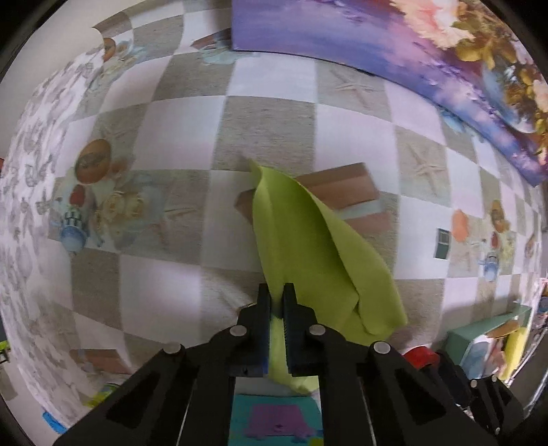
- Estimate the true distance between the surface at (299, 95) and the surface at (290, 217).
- 9.4 cm
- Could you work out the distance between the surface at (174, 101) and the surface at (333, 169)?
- 13.2 cm
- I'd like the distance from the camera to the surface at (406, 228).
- 13.2 cm
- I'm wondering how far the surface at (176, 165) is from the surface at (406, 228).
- 16.9 cm
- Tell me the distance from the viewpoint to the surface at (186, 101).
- 12.6 cm
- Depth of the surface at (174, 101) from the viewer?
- 12.6 cm
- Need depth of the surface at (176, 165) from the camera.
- 12.5 cm
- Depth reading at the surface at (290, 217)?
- 12.2 cm
